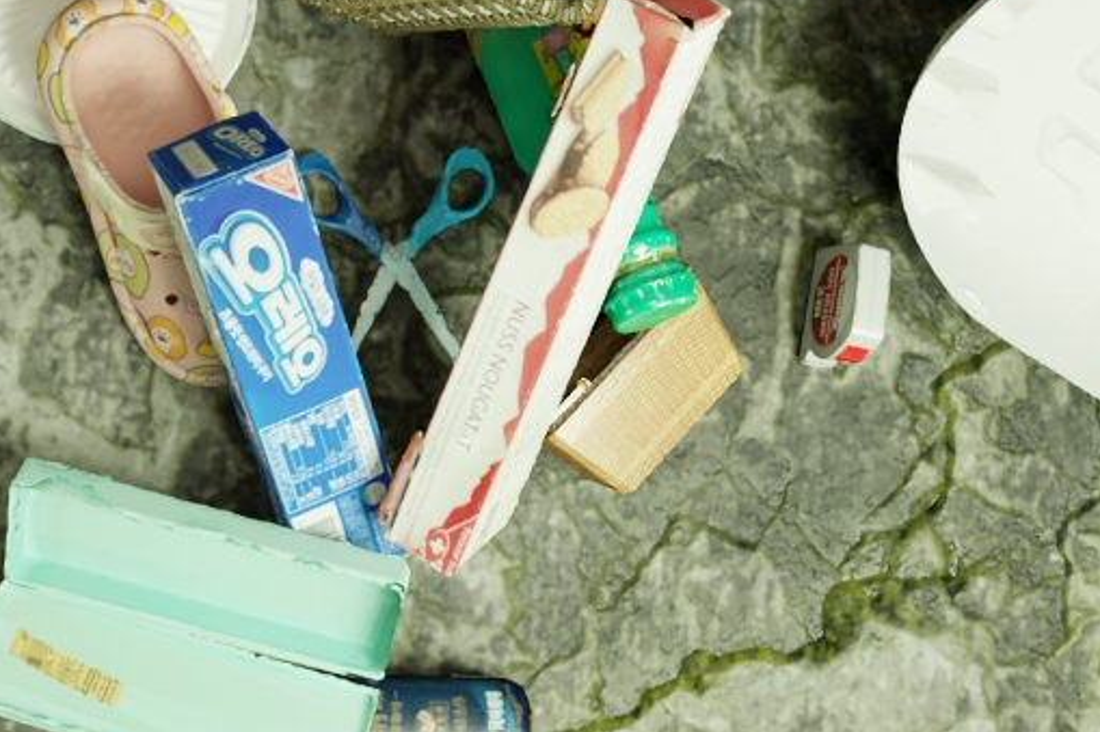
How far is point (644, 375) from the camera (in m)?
0.95
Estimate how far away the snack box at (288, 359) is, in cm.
89.5
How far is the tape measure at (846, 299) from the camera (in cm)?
100.3
